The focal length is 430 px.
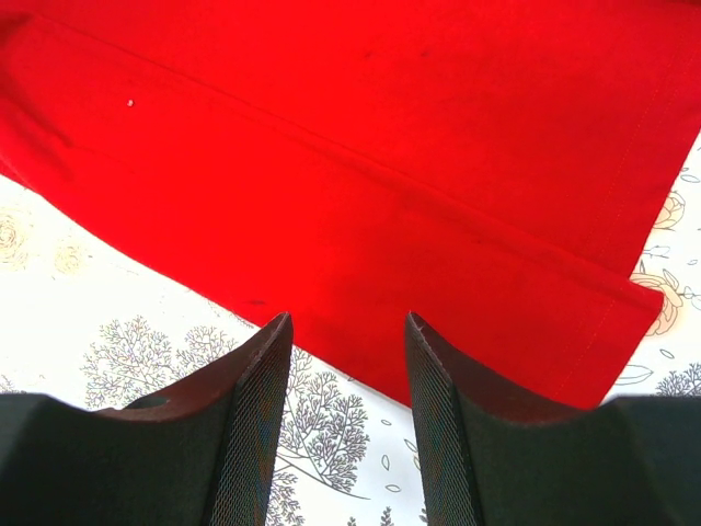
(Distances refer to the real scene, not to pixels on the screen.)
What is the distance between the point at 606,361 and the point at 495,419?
149 millimetres

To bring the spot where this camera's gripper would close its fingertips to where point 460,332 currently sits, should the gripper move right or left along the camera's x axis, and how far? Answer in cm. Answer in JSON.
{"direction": "right", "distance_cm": 5.0}

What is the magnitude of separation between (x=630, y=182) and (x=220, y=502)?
0.627 feet

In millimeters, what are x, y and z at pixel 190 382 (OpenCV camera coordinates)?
(-33, 23, 87)

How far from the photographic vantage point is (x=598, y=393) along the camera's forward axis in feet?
0.594

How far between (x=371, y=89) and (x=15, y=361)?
0.238 metres

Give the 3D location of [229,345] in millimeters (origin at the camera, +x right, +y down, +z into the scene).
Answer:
(-60, 38, 211)

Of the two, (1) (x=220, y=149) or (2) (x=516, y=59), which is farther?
(1) (x=220, y=149)

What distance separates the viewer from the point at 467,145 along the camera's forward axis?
191 mm

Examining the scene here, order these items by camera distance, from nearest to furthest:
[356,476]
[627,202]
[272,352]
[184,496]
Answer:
[184,496] → [272,352] → [627,202] → [356,476]

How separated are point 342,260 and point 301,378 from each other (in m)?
0.060

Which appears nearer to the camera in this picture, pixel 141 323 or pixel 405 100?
pixel 405 100

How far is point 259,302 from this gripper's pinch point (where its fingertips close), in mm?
72

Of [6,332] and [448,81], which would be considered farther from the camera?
[6,332]

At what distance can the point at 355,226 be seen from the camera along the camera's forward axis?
199 mm

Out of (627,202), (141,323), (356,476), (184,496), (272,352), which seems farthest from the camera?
(141,323)

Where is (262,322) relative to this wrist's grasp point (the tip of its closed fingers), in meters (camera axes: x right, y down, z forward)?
(-0.041, 0.007, 0.058)

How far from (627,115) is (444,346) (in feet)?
0.467

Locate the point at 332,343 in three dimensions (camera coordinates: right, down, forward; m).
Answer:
(-0.009, 0.035, 0.201)

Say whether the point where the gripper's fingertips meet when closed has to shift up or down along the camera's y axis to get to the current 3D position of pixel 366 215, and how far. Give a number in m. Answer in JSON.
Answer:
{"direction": "up", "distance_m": 0.043}

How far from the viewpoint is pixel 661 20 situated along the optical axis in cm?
17.7

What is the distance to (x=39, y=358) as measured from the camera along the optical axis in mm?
231

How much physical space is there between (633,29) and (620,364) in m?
0.141

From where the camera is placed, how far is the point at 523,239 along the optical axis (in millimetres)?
186

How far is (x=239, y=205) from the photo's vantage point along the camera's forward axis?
0.683ft

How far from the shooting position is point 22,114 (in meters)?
0.224

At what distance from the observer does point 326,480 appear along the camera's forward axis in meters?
0.203
